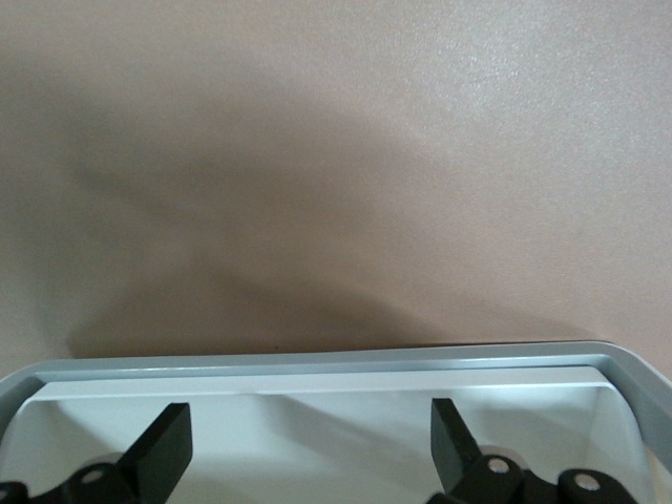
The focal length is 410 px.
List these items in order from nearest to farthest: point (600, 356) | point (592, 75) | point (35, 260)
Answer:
1. point (592, 75)
2. point (600, 356)
3. point (35, 260)

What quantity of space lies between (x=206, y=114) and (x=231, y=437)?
0.445 feet

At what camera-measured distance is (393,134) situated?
0.511 feet

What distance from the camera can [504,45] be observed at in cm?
14.2

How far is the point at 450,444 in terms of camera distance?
0.395 feet

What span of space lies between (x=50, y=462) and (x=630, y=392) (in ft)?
0.805

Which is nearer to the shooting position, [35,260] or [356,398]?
[356,398]

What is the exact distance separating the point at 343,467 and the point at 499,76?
171mm

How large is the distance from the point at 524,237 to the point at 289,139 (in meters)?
0.103

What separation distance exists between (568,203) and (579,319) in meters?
0.054

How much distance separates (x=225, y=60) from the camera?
0.151 meters

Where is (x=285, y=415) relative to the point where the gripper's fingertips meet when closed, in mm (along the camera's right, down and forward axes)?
(-12, 4, 6)

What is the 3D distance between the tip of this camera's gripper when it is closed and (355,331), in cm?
4.1

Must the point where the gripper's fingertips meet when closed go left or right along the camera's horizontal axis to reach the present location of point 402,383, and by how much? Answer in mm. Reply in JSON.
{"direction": "right", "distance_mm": 36}

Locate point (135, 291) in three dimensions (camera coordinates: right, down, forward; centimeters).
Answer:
(-9.5, 1.6, 19.0)

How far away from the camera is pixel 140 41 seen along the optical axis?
0.496ft

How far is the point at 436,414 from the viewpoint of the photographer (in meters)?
0.140

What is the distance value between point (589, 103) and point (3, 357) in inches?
11.59

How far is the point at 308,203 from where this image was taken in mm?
168

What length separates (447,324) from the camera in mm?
183

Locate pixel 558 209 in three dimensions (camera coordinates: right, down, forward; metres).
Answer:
(0.087, -0.019, 0.161)

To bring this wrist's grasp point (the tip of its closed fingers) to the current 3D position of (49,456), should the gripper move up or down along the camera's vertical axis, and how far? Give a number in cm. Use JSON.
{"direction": "down", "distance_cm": 2.6}

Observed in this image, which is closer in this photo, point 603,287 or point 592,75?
point 592,75

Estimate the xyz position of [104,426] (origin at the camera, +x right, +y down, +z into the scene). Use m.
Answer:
(-0.105, 0.076, 0.181)

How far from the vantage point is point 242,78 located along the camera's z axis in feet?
0.502

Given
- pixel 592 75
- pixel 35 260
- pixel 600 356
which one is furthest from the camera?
pixel 35 260
